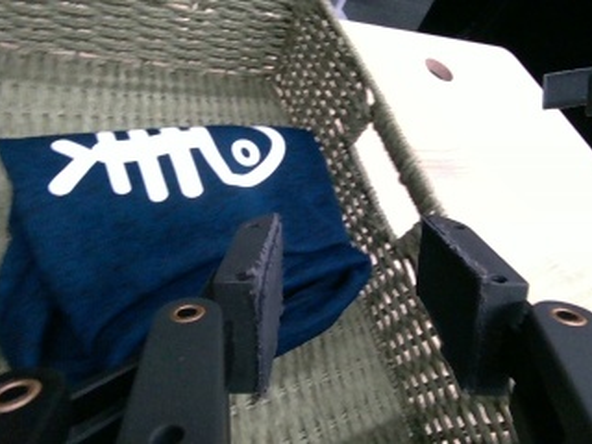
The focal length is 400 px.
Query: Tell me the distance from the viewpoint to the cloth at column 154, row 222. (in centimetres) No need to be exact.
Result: 23
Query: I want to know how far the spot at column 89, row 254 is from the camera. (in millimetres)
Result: 211
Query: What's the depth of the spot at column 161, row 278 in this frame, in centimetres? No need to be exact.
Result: 21
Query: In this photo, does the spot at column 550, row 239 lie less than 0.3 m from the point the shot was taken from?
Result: nope
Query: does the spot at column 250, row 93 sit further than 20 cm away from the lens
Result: yep
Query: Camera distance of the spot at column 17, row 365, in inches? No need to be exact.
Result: 8
